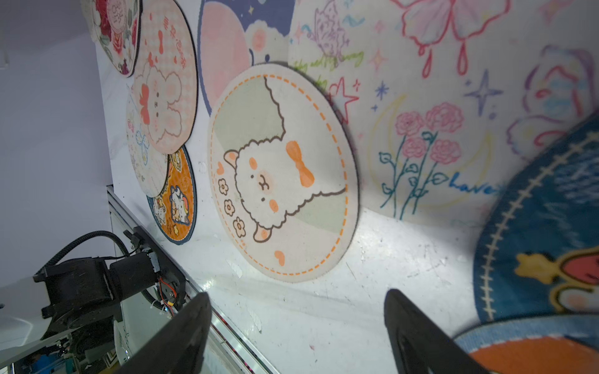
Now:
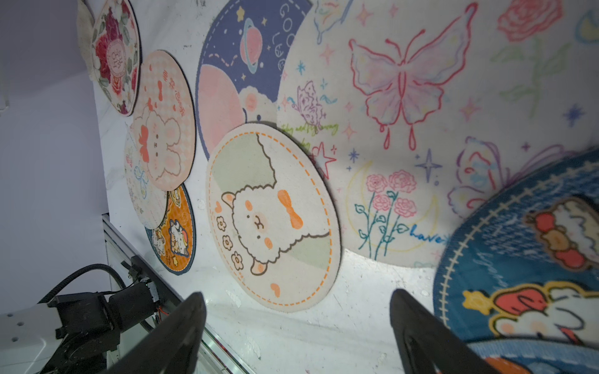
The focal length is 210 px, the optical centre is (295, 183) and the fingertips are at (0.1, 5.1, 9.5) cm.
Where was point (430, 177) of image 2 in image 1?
[484, 108]
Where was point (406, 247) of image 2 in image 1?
[443, 201]
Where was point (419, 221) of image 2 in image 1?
[463, 167]
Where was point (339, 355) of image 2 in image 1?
[348, 330]
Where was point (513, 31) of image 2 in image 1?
out of view
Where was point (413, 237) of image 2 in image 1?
[453, 189]
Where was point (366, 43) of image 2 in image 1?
out of view
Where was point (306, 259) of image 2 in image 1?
[315, 222]
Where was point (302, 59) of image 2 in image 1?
out of view
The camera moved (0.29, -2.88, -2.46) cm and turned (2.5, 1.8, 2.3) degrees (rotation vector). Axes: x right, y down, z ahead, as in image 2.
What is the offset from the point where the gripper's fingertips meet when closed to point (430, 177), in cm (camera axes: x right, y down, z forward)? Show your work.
Same point in image 1: (484, 108)
Lens distortion: small
Corrected for the turn = (484, 108) rotated by (-2.5, -1.8, -2.3) degrees = (467, 113)
Parallax in y = 113 - 177 = -64 px
Pixels from centre = 113 - 183 = -70 px
Depth = (focal length * move down - pixels from centre * move ahead) / parallax = (210 * (-2.88) - (-70) * (-2.46)) / (-64) = (-604.8 - 172.2) / (-64) = -777 / (-64) = 12.1 cm
Right of the camera = (x - centre x) * depth / focal length = (430 - 295) * 12.1 / 210 = 7.8 cm
Down from the camera = (y - centre y) * depth / focal length = (177 - 183) * 12.1 / 210 = -0.3 cm
Offset = (right, down, depth) - fingertips = (7.8, -0.3, 12.1) - (0.1, 5.1, 9.5) = (7.7, -5.4, 2.6) cm
Is that point where the fingertips would close? no
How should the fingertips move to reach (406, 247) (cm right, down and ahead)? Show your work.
Same point in image 1: (443, 201)
Lens distortion: small, but non-square pixels can throw off triangulation
Depth by eye: about 14.2 cm
Right of the camera: about 7.5 cm
Down from the camera: about 4.0 cm
Offset = (right, down, depth) - fingertips = (7.5, 4.0, 14.2) - (0.1, 5.1, 9.5) = (7.4, -1.1, 4.7) cm
Is that point where the fingertips would close? no
